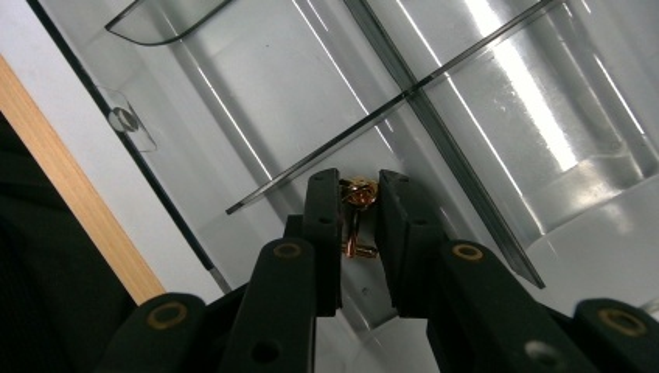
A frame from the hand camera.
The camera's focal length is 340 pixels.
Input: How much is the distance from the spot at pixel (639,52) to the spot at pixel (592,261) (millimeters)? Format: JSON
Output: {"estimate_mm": 65}
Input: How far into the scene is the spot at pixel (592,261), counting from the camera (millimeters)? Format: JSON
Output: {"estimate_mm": 109}
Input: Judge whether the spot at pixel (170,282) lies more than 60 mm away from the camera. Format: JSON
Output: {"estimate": true}
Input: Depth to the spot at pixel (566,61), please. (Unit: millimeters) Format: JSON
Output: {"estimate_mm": 101}
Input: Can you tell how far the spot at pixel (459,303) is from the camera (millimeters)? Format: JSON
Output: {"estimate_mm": 60}
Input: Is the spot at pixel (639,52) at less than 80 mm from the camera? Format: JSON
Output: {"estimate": false}
